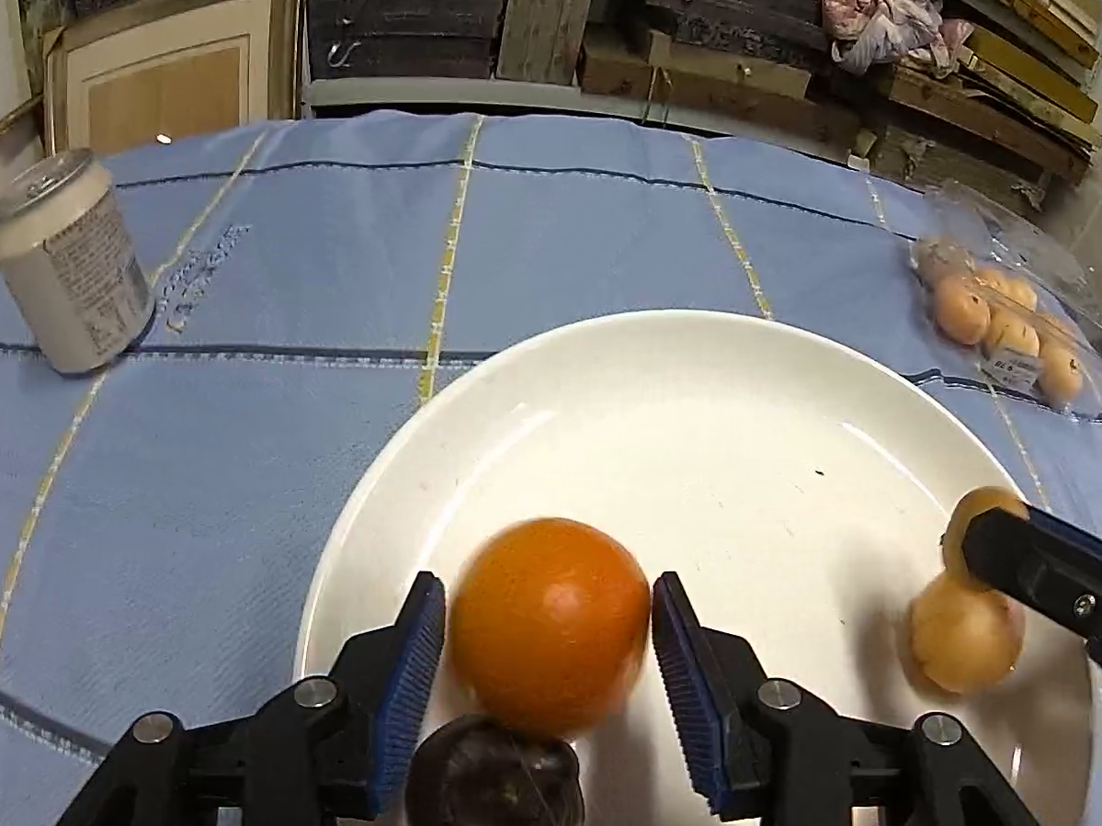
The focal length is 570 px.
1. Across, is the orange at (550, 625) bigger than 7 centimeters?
no
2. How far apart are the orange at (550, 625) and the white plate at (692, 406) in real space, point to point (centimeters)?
11.9 centimeters or so.
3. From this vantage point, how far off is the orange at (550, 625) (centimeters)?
I'd say 10.3 centimeters.
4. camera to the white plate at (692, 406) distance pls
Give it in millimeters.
Looks like 200 millimeters.
